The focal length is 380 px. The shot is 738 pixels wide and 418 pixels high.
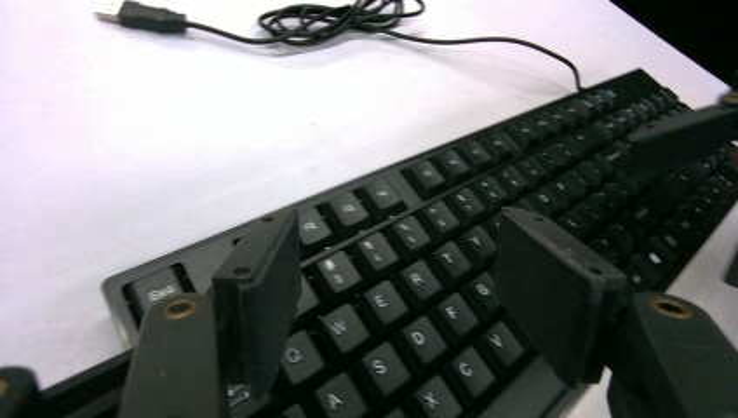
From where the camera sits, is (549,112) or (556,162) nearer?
(556,162)

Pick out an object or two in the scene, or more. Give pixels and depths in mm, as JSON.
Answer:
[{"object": "letter keys", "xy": [420, 281], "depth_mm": 153}]

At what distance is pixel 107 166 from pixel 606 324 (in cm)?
19.0

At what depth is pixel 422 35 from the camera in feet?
0.991

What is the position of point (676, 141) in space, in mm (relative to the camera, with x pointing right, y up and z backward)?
(136, 30, -165)

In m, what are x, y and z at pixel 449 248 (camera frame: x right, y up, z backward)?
(0.035, -0.017, -0.165)

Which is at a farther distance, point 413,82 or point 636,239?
point 413,82

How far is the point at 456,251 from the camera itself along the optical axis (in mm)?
166

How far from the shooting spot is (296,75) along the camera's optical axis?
0.235 meters

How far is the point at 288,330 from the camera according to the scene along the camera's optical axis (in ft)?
0.298

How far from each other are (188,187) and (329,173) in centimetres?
6.8

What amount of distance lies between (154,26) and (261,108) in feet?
0.271

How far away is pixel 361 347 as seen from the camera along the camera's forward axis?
0.134 m

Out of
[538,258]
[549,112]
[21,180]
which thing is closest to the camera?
[538,258]

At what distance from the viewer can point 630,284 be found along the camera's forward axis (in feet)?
0.614

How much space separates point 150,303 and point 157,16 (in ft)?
0.584

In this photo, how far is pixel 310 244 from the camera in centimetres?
14.7

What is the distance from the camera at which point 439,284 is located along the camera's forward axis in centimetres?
15.5
